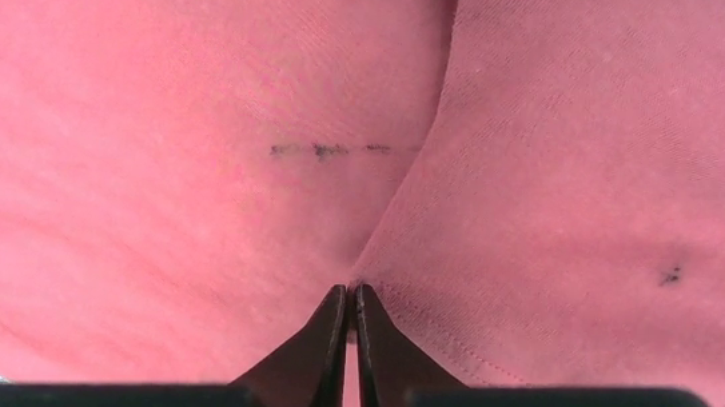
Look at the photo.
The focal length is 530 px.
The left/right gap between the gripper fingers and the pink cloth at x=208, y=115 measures 0.042 metres left.
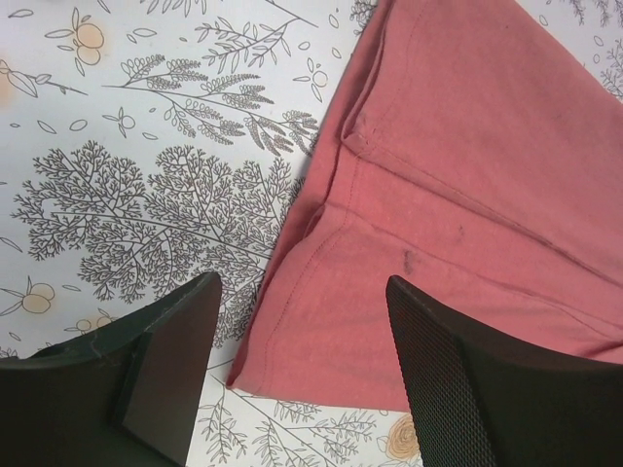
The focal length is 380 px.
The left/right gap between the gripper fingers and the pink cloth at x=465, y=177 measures 0.105 metres right.
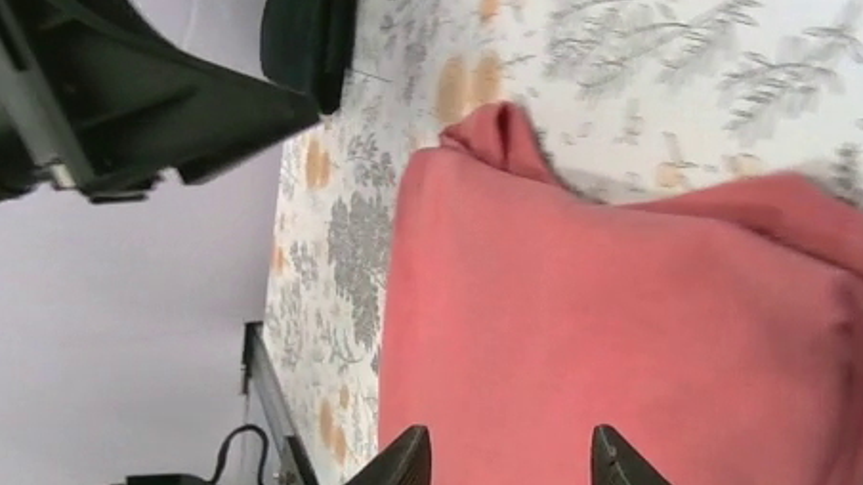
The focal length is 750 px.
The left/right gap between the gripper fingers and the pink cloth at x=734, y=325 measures 0.056 metres right.
